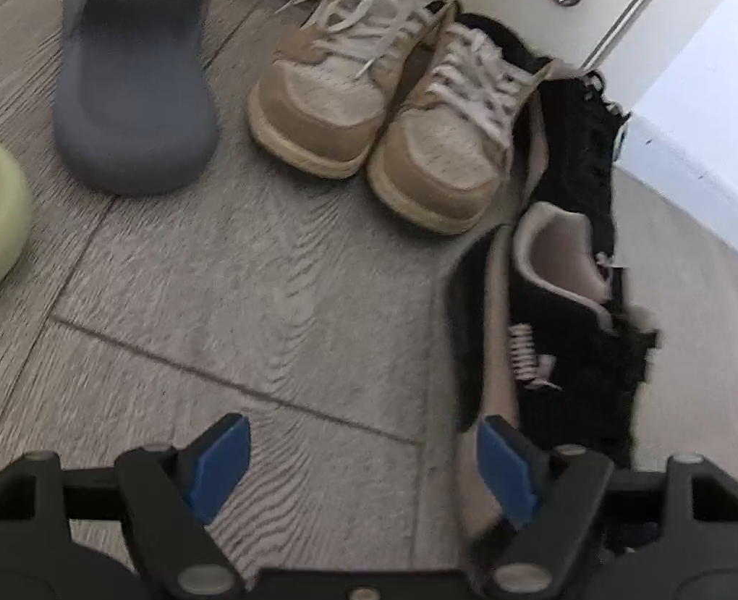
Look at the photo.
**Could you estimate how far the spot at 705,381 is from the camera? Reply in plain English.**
Looking through the camera, the spot at 705,381 is about 16.3 in away.

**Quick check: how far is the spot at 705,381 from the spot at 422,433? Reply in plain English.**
The Euclidean distance from the spot at 705,381 to the spot at 422,433 measures 12.2 in.

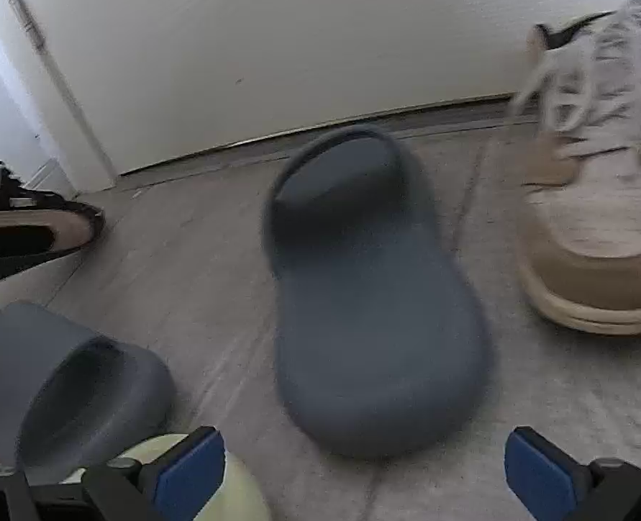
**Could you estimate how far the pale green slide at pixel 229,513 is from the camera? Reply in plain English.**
Looking through the camera, the pale green slide at pixel 229,513 is about 7.3 in away.

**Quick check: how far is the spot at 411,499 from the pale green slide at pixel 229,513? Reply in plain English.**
The Euclidean distance from the spot at 411,499 to the pale green slide at pixel 229,513 measures 2.8 in.

